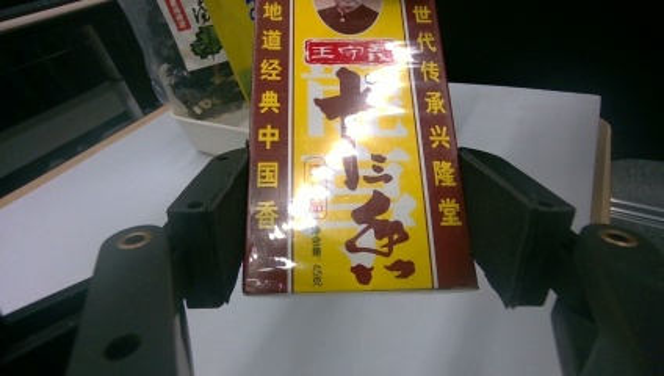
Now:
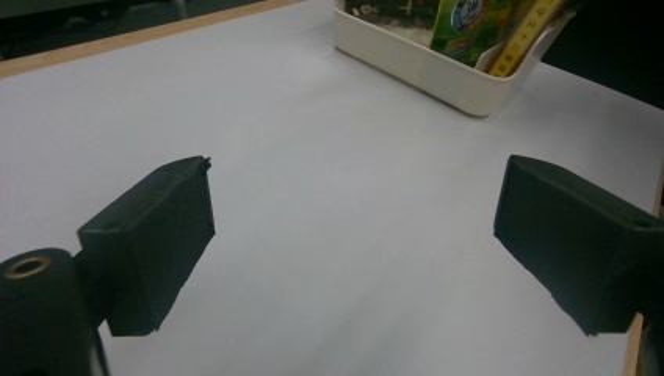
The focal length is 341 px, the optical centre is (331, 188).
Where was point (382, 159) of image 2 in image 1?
hidden
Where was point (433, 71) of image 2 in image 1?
hidden
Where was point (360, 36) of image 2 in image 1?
[205, 135]
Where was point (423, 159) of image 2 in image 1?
hidden
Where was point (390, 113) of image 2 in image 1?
hidden
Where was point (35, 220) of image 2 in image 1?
out of view
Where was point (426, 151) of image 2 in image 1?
hidden
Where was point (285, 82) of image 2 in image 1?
[127, 217]
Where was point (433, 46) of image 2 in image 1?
hidden
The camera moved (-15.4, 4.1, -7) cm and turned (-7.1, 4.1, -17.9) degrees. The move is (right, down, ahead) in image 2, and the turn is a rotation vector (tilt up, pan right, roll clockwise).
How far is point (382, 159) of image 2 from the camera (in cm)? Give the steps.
Same point in image 1: hidden, so can't triangulate
Depth ≈ 29.6 cm
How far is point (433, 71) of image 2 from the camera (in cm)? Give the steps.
Same point in image 1: hidden, so can't triangulate
Depth ≈ 35.4 cm
